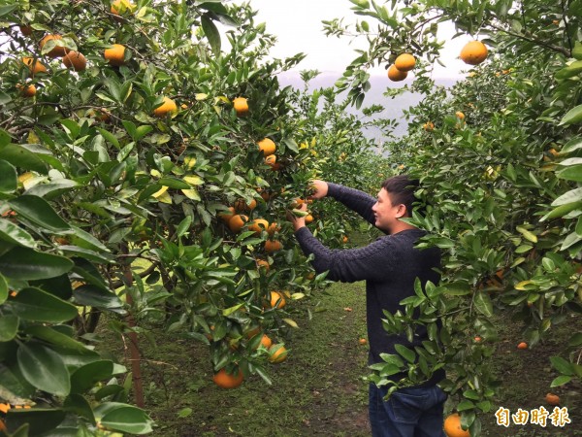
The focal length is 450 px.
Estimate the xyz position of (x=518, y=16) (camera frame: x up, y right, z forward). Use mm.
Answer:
(780, 881, 1740)

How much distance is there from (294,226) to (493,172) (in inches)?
41.7

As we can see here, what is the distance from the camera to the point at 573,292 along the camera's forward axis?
1318 mm

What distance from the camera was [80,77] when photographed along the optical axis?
7.70 feet

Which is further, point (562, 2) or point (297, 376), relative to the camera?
point (297, 376)

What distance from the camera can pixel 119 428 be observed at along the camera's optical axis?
630 millimetres

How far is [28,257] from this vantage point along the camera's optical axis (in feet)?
1.89

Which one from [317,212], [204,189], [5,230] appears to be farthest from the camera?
[317,212]

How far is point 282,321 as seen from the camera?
7.27 feet

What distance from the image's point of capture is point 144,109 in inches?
72.2

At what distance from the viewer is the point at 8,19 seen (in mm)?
1488

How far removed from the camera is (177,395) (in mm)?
3404

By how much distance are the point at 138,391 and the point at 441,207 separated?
1.98 m

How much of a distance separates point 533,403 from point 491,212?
243 cm

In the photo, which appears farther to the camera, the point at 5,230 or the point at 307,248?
the point at 307,248

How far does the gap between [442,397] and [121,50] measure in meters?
2.10

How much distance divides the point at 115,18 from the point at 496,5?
154 centimetres

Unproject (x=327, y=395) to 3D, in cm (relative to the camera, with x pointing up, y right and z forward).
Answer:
(-141, 29, 357)

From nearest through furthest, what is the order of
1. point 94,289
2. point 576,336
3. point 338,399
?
point 94,289, point 576,336, point 338,399

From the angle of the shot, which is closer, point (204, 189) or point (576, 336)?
point (576, 336)

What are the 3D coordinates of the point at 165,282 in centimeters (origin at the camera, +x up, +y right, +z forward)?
(-31, -61, 218)

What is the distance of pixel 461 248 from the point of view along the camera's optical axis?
161cm

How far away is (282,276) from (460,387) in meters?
1.02
